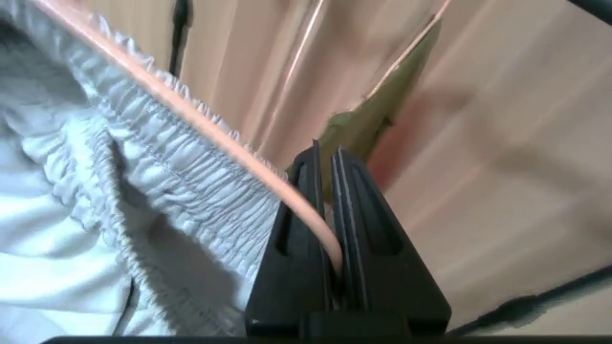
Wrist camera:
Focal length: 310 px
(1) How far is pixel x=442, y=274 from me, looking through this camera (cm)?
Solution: 74.7
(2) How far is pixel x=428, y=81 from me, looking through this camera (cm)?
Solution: 50.1
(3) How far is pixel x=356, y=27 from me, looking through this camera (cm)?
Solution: 52.3
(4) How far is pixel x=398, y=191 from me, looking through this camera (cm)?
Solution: 66.5
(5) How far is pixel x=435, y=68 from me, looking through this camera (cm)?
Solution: 48.5
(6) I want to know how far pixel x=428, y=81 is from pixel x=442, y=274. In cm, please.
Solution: 48.0
